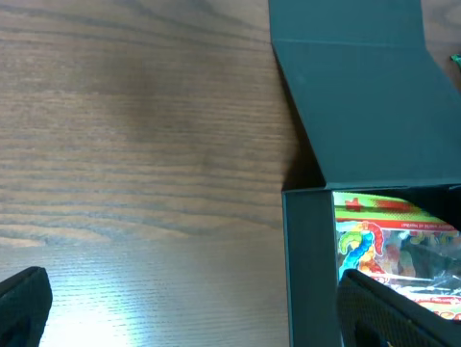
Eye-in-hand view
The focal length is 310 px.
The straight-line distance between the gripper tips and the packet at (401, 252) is 29.4 centimeters.
